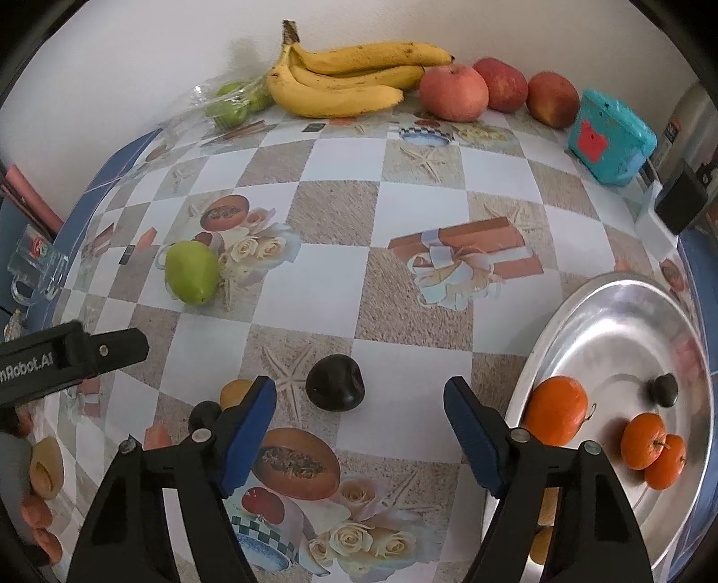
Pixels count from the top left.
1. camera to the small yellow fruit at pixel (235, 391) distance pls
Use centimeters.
about 12.7 cm
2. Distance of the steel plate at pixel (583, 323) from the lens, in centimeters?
about 12.1 cm
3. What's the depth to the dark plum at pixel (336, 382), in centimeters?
about 12.4 cm
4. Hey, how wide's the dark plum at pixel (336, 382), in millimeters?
about 29 mm
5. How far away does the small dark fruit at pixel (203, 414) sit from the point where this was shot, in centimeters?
about 12.6 cm
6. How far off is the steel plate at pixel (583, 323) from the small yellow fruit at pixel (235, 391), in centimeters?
about 19.8 cm
